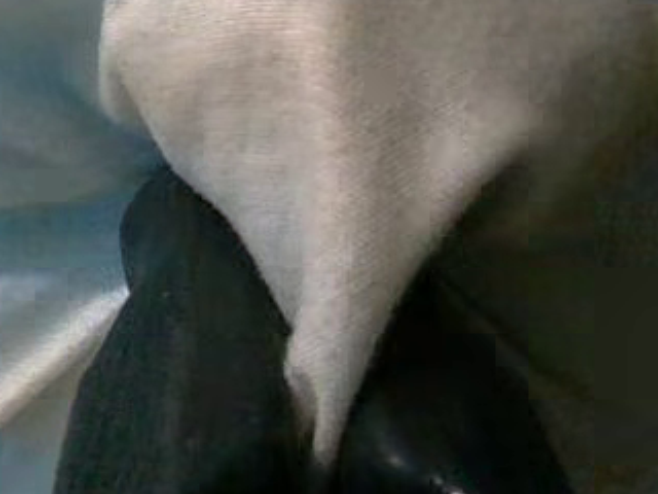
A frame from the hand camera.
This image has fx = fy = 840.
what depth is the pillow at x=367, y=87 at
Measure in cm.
6.3
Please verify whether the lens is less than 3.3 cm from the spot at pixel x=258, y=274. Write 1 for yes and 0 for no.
0
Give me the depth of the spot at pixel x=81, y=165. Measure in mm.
90
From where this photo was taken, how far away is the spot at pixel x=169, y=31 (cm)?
7.0
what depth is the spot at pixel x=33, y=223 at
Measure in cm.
9.6
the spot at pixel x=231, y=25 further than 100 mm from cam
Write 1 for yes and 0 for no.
0
